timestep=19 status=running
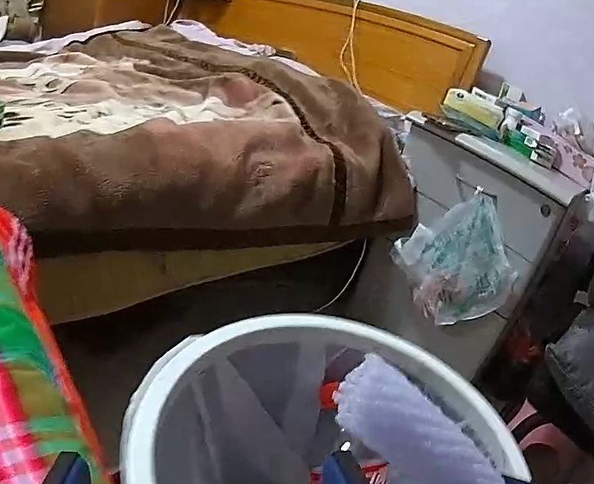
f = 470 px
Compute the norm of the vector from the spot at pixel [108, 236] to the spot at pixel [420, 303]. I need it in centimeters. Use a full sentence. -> The spot at pixel [108, 236] and the spot at pixel [420, 303] are 65.9 centimeters apart.
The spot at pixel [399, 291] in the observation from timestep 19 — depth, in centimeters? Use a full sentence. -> The depth of the spot at pixel [399, 291] in the observation from timestep 19 is 110.7 centimeters.
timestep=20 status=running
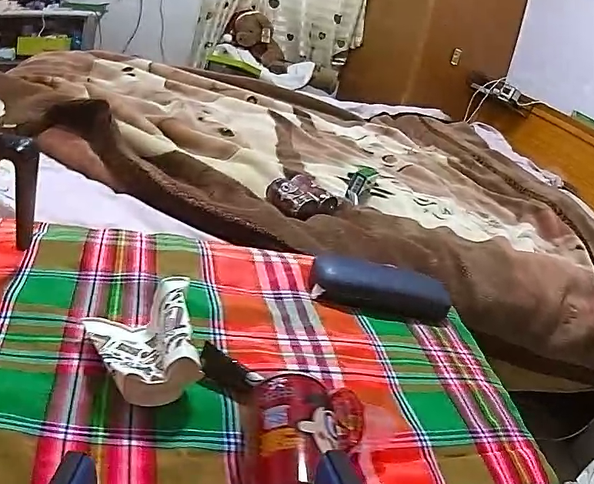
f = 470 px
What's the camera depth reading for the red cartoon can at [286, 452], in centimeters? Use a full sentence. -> The camera is separated from the red cartoon can at [286, 452] by 20.5 centimeters.
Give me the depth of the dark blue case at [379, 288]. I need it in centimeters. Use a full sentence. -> Seen from the camera, the dark blue case at [379, 288] lies at a depth of 43.5 centimeters.
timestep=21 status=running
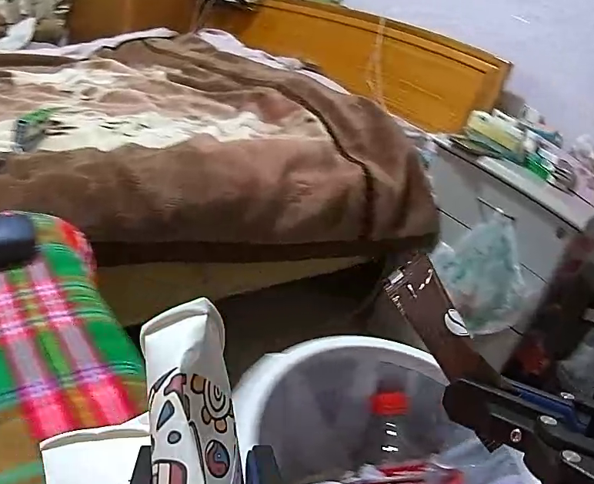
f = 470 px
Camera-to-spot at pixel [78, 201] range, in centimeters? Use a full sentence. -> Looking through the camera, the spot at pixel [78, 201] is about 60.1 centimeters away.
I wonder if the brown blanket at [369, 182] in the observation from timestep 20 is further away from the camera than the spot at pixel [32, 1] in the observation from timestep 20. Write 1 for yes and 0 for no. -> 0
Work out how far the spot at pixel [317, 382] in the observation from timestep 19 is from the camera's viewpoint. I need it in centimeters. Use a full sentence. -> The distance from the camera to the spot at pixel [317, 382] in the observation from timestep 19 is 33.4 centimeters.
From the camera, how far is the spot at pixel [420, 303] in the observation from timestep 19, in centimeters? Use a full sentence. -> Measured from the camera, the spot at pixel [420, 303] in the observation from timestep 19 is 99.7 centimeters away.
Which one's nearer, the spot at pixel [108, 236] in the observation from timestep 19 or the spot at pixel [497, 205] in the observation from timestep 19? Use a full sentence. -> In the comparison between the spot at pixel [108, 236] in the observation from timestep 19 and the spot at pixel [497, 205] in the observation from timestep 19, the closer to the camera is the spot at pixel [108, 236] in the observation from timestep 19.
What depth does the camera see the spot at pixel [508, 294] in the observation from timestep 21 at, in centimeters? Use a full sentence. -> From where the picture was taken, the spot at pixel [508, 294] in the observation from timestep 21 is about 95.1 centimeters away.
